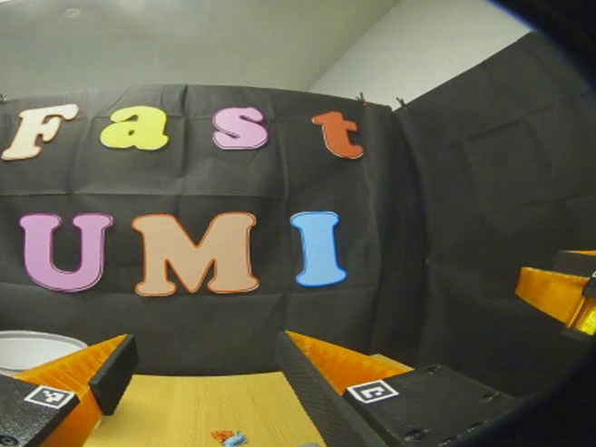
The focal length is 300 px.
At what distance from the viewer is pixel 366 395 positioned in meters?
0.075

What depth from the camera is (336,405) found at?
0.247 feet

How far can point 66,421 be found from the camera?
43mm

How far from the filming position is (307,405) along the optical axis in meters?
0.103

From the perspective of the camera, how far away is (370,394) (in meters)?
0.076

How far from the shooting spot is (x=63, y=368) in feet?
0.232

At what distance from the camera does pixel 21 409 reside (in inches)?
1.30
